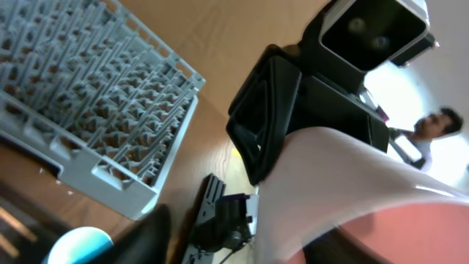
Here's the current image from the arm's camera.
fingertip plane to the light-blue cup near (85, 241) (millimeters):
152
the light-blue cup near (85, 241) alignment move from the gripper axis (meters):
left by 0.206, down by 0.204
